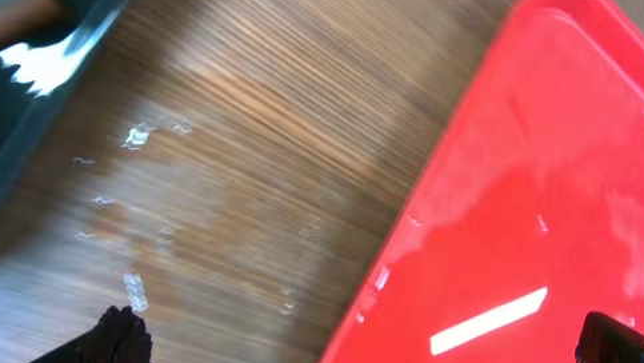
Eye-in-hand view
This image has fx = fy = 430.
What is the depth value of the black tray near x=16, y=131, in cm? 17.0 centimetres, roughly.
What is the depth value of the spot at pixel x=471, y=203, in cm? 22.8 centimetres, roughly.
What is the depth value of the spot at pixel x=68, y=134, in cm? 17.7 centimetres, roughly.
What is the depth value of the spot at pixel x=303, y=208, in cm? 20.5 centimetres, roughly.
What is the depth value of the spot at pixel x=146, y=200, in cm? 18.6 centimetres, roughly.
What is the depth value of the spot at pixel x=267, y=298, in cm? 20.3 centimetres, roughly.
